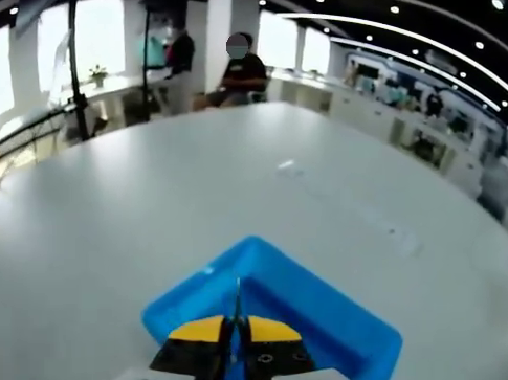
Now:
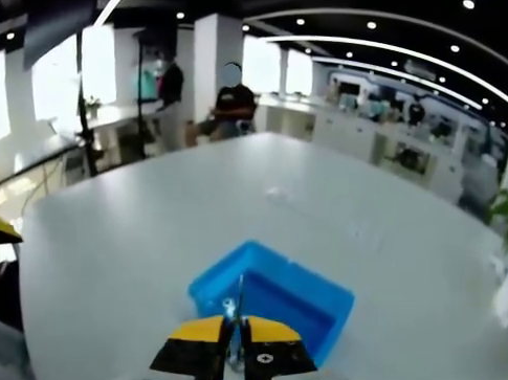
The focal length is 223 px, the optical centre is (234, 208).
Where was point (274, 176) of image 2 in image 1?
[289, 148]
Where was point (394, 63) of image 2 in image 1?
[415, 51]
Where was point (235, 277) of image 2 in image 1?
[225, 288]
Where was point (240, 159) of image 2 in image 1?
[250, 128]
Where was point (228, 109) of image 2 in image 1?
[239, 79]
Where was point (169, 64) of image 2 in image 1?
[179, 33]
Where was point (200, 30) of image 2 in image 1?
[214, 3]
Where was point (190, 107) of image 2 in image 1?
[200, 78]
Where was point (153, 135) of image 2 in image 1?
[159, 104]
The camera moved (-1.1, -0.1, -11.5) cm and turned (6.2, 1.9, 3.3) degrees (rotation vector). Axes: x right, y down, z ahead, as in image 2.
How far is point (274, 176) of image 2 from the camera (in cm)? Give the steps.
In image 1: (289, 148)
Lens distortion: small
Without the rotation = (289, 148) rotated by (-6.2, -1.9, -3.3) degrees = (277, 171)
Shift in y = 171 − 176 = -5 px, too small to triangulate
Estimated depth ≈ 64.6 cm
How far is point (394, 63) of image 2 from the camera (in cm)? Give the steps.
In image 1: (415, 51)
Lens distortion: too large to triangulate
Estimated depth ≈ 331.7 cm
